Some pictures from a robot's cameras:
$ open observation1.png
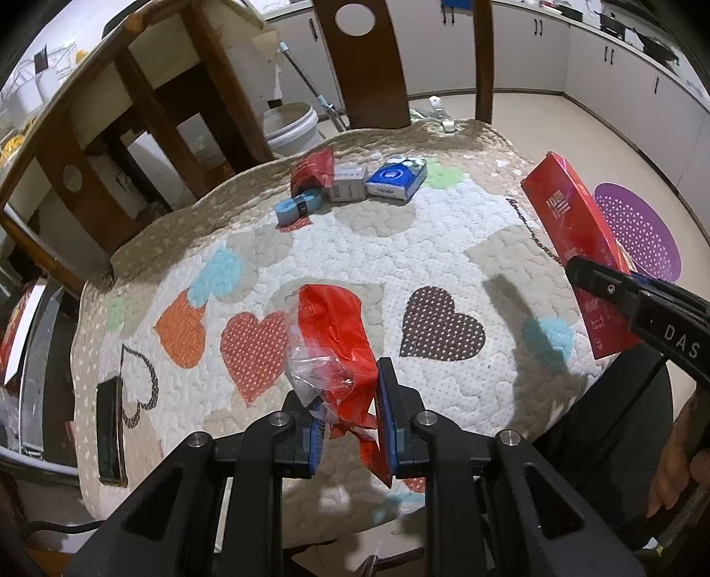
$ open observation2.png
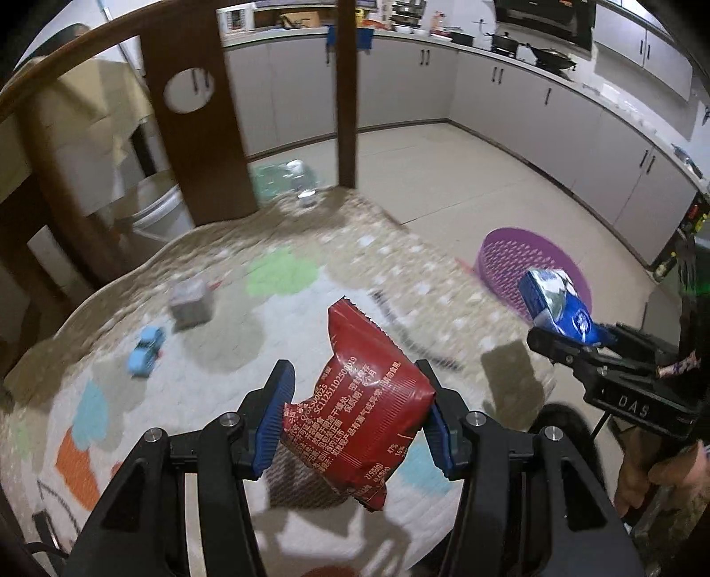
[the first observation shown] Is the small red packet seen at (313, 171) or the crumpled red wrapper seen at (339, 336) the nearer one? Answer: the crumpled red wrapper
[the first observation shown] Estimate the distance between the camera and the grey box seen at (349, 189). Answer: 0.313 m
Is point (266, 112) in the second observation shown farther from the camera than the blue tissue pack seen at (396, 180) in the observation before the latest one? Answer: yes
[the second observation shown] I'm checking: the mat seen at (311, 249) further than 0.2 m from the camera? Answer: yes
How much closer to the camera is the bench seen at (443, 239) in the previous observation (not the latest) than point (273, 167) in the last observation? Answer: 0.655 m
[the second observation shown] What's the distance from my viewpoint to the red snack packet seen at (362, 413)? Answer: 0.083 m
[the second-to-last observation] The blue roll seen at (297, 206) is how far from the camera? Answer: 0.316 m
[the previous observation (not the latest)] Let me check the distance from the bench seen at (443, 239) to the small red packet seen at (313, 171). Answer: 0.172 m
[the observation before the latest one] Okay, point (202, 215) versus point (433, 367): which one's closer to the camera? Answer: point (433, 367)
